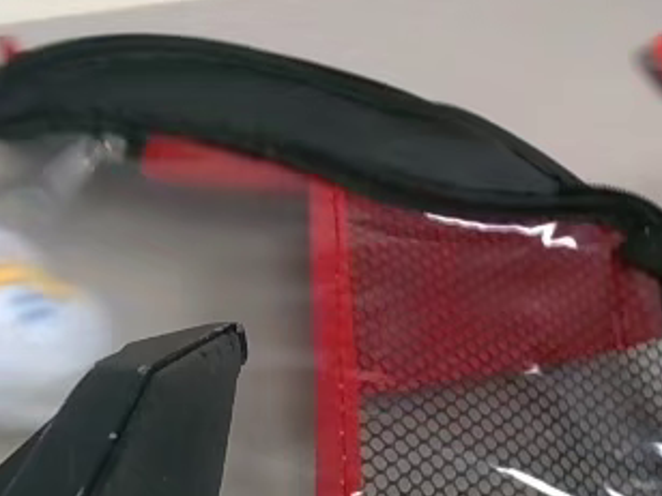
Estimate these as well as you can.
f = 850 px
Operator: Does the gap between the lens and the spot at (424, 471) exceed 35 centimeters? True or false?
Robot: False
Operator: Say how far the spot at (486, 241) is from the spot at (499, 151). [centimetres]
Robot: 3.8 centimeters
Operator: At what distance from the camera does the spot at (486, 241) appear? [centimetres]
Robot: 27.6 centimeters
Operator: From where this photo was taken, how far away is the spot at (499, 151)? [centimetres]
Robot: 29.6 centimeters
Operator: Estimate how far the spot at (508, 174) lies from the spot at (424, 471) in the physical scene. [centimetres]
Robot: 10.7 centimeters
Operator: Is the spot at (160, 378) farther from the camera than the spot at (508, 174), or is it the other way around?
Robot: The spot at (508, 174)
